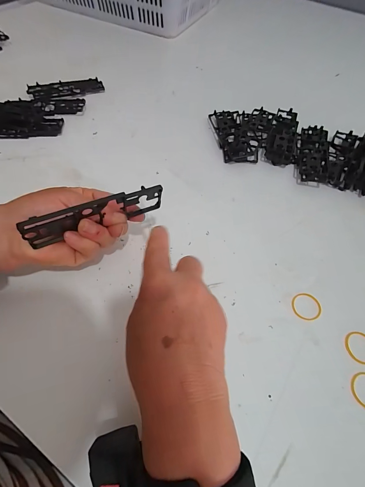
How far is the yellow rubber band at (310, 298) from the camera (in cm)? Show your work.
Edge pixels: (291, 307), (321, 307)
True size ~ 3.2 cm
Size in pixels = 321 - 291 = 30 px
Focal length ~ 250 px
Depth = focal length * true size / size in pixels = 250 * 3.2 / 30 = 26.7 cm
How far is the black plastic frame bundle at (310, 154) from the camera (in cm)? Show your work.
Edge pixels: (314, 126), (312, 182)
True size ~ 8.8 cm
Size in pixels = sqrt((314 - 312)**2 + (182 - 126)**2) = 56 px
Depth = focal length * true size / size in pixels = 250 * 8.8 / 56 = 39.3 cm
